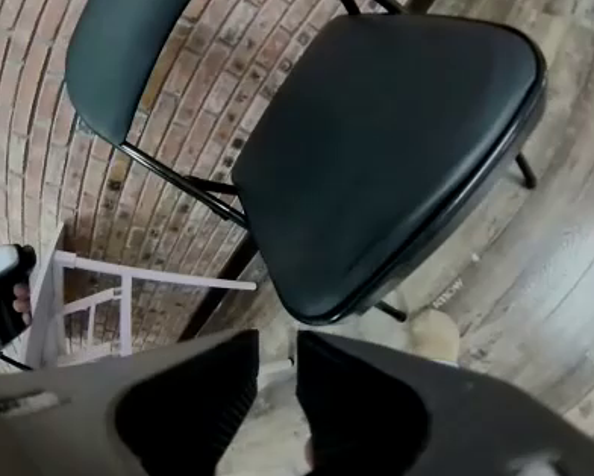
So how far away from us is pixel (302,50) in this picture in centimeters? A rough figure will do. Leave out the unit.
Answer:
54
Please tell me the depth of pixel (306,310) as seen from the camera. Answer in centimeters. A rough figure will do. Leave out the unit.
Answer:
24
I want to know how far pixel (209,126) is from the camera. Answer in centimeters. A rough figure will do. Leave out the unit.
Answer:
58
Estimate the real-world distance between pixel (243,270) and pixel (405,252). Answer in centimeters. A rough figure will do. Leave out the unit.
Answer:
95
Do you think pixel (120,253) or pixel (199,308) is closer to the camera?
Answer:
pixel (120,253)
